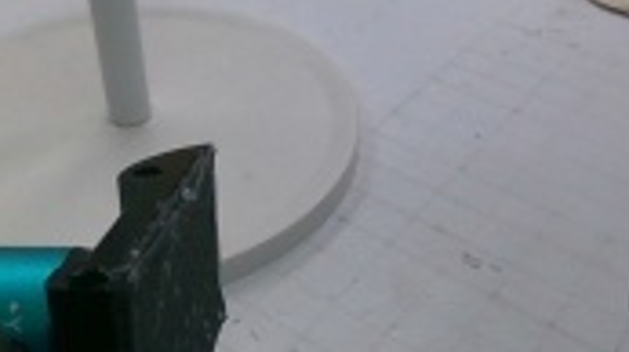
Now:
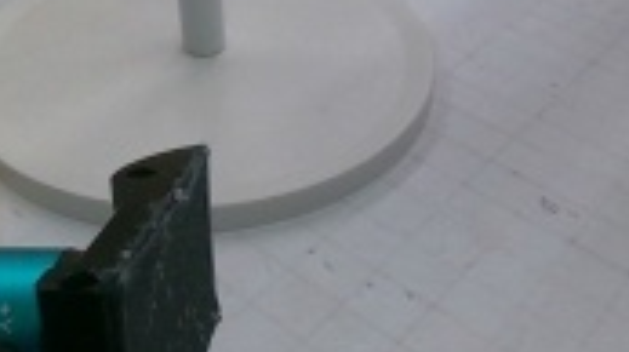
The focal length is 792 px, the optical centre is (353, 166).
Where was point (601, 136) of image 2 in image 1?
[523, 186]
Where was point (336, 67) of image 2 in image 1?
[261, 130]
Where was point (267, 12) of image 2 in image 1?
[193, 77]
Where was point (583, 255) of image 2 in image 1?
[505, 310]
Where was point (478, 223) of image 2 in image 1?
[402, 282]
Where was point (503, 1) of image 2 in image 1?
[428, 53]
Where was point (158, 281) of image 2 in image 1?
on the gripper
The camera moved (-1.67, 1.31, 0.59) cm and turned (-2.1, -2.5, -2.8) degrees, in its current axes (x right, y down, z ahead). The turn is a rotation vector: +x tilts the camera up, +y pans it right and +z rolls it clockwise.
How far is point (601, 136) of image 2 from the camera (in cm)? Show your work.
Same point in image 1: (523, 186)
Lens distortion: small
Without the rotation = (523, 186) rotated by (2.1, 2.5, 2.8) degrees = (559, 166)
Shift in x = 559 − 601 = -42 px
Pixels from centre = 559 − 353 = 206 px
Depth = (focal length × move right − pixels from centre × move ahead) / shift = (792 × (-1.67) − 206 × 0.59) / (-42) = (-1322.64 − 121.54) / (-42) = -1444.18 / (-42) = 34.4 cm
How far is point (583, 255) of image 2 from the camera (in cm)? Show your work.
Same point in image 1: (505, 310)
Lens distortion: small
Without the rotation = (505, 310) rotated by (2.1, 2.5, 2.8) degrees = (534, 289)
Shift in x = 534 − 583 = -49 px
Pixels from centre = 534 − 353 = 181 px
Depth = (focal length × move right − pixels from centre × move ahead) / shift = (792 × (-1.67) − 181 × 0.59) / (-49) = (-1322.64 − 106.79) / (-49) = -1429.43 / (-49) = 29.2 cm
